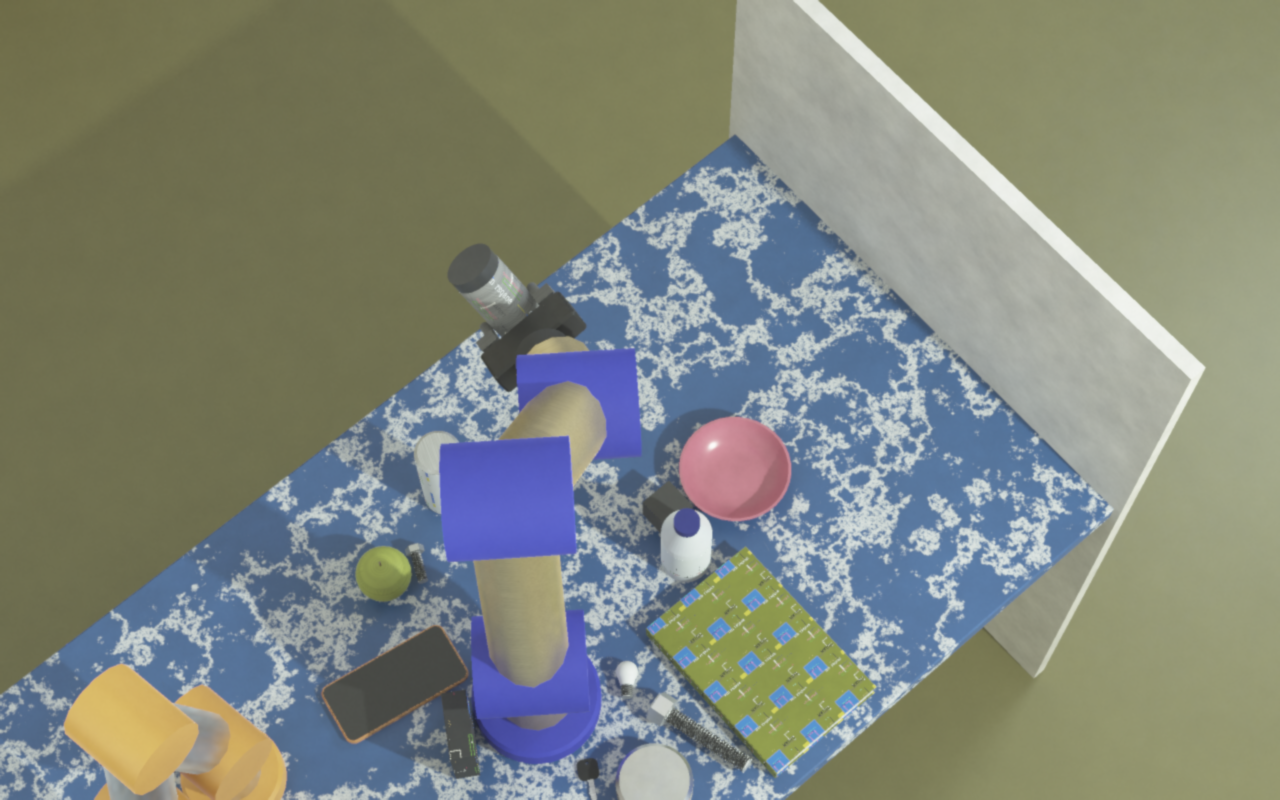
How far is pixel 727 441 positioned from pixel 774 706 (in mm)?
328

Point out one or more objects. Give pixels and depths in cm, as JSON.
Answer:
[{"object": "bowl", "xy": [735, 468], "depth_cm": 267.4}, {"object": "bottle", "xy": [686, 545], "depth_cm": 253.5}]

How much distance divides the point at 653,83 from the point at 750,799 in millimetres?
1480

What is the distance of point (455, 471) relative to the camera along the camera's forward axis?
6.799ft

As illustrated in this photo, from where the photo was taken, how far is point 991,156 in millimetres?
3599

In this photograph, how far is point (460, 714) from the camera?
2.473 metres

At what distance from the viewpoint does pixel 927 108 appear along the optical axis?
7.958ft

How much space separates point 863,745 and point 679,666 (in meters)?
0.738

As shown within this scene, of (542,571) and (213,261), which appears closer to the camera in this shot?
(542,571)

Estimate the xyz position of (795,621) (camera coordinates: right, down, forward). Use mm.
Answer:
(175, 250, 2579)

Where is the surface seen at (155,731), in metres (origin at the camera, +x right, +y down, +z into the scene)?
(-0.452, 0.309, 2.135)

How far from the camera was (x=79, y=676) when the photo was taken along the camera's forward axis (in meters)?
2.583

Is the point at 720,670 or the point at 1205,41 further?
the point at 1205,41

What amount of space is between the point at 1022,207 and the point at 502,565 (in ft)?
2.218

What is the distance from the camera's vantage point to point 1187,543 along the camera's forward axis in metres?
3.340

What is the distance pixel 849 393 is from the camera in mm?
2716

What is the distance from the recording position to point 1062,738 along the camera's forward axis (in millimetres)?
3225

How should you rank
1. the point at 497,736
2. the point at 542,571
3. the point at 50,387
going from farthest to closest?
the point at 50,387, the point at 497,736, the point at 542,571
